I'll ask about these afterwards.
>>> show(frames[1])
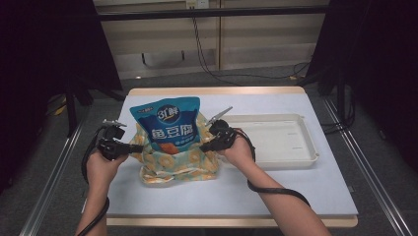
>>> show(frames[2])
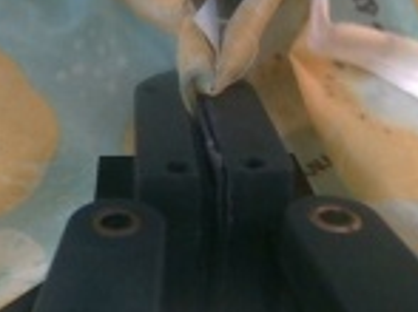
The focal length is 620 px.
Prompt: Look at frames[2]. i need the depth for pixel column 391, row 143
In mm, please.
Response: Around 104 mm

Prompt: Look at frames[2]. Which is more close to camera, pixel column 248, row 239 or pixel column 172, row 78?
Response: Pixel column 248, row 239

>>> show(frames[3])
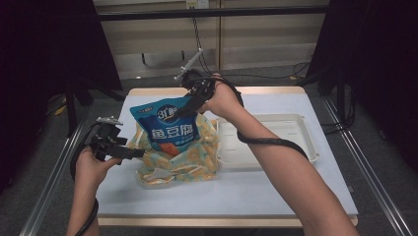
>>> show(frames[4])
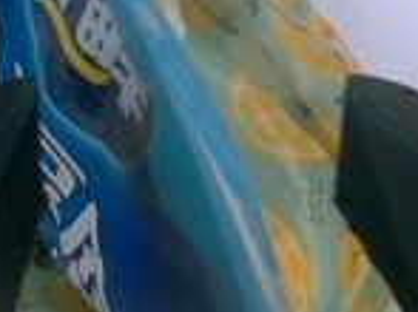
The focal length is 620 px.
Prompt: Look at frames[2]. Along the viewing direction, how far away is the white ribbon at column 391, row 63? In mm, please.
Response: Around 111 mm

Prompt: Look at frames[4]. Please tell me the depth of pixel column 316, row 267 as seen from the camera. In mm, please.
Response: Around 223 mm

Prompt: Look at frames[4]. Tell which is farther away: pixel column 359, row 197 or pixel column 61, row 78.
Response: Pixel column 61, row 78

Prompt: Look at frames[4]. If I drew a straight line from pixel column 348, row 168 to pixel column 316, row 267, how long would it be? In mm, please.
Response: Around 130 mm

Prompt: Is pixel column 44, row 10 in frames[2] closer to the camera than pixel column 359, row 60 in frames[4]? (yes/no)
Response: Yes

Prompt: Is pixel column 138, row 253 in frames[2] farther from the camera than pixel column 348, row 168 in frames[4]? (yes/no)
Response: No

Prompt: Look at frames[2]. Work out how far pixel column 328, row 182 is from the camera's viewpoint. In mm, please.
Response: Around 109 mm

